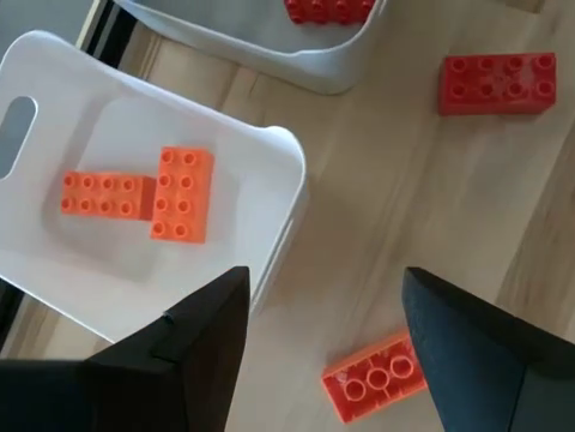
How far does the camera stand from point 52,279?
0.249 meters

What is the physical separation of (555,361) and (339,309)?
0.204 meters

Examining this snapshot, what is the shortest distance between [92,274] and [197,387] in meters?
0.255

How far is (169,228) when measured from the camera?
0.260 metres

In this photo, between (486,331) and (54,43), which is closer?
(486,331)

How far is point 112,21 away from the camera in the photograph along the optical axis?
0.938 feet

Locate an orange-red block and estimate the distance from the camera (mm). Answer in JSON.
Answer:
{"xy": [375, 378], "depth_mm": 234}

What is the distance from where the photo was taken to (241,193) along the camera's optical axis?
0.274 metres

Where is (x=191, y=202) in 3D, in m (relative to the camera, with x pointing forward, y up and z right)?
(0.257, 0.009, -0.063)

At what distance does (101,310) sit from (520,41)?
31.1 centimetres

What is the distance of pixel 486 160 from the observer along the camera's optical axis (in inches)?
9.60

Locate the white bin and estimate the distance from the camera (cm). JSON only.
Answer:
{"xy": [25, 288], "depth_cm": 21.8}

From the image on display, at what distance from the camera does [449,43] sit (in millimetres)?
252

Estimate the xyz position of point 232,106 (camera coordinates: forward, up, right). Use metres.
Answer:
(0.282, 0.079, -0.039)

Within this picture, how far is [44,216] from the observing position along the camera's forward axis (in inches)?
11.43

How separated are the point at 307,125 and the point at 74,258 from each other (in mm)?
197

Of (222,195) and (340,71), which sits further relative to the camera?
(222,195)

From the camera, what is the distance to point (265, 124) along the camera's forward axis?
0.276 metres

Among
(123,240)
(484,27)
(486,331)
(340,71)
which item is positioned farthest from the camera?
(123,240)
